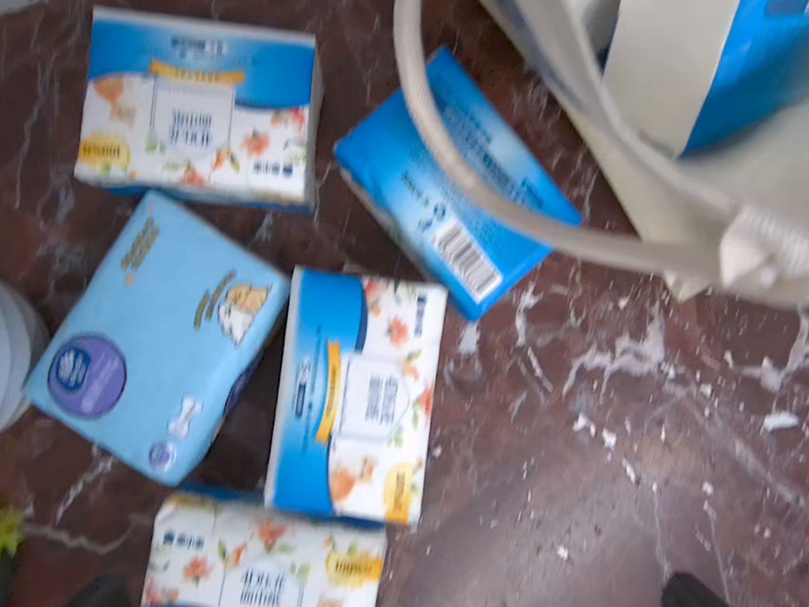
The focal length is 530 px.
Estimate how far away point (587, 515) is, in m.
0.380
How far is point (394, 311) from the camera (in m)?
0.305
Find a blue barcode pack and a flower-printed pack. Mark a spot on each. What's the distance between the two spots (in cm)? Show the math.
Blue barcode pack: at (459, 243), depth ≈ 31.0 cm
Flower-printed pack: at (350, 449), depth ≈ 29.9 cm
Offset across the image ≈ 12.7 cm
Depth offset = 31.0 − 29.9 = 1.1 cm
Distance = √(offset across the image² + depth offset²) = √(12.7² + 1.1²) = 12.7 cm
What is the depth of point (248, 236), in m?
0.372
